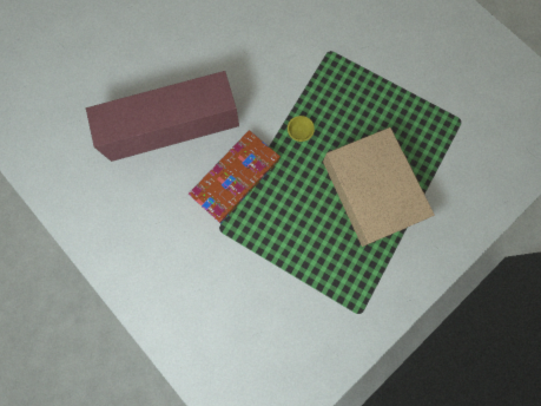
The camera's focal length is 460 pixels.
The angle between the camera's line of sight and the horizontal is 79 deg.
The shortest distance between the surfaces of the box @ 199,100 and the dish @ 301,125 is 9.4 cm.
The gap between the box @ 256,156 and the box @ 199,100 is 2.5 cm.
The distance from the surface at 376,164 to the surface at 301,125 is 17.0 cm.
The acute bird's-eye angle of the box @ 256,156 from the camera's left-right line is 48 deg.
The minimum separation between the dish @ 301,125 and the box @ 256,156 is 4.4 cm.
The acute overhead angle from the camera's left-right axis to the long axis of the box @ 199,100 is 16 deg.
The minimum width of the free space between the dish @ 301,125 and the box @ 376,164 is 4.9 cm.
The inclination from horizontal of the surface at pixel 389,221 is 0 deg.
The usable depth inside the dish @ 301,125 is 1.5 cm.
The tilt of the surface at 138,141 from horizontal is 89 deg.
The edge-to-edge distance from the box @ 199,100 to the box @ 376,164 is 17.9 cm.
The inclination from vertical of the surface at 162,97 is 90 deg.
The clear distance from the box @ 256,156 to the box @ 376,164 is 8.4 cm.
